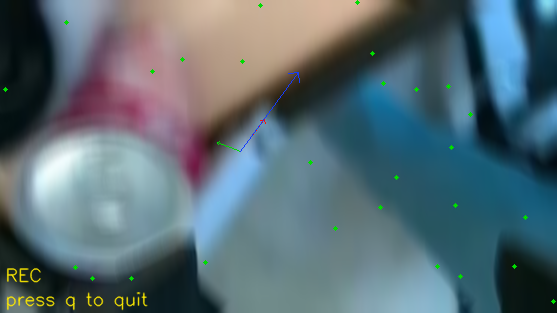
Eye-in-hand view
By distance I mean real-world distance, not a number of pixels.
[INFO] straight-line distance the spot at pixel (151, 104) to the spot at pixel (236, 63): 4.7 inches
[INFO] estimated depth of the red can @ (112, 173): 6.4 inches
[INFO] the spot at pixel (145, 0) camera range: 9.9 inches
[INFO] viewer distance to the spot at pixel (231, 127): 11.6 inches
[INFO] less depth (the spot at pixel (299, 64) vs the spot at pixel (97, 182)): The spot at pixel (97, 182)
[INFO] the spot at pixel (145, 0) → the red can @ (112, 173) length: 4.9 inches
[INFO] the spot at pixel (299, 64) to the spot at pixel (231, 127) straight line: 2.2 inches
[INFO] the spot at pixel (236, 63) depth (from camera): 10.9 inches
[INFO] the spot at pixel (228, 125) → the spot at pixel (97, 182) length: 5.4 inches
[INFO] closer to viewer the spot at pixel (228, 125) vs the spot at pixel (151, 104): The spot at pixel (151, 104)
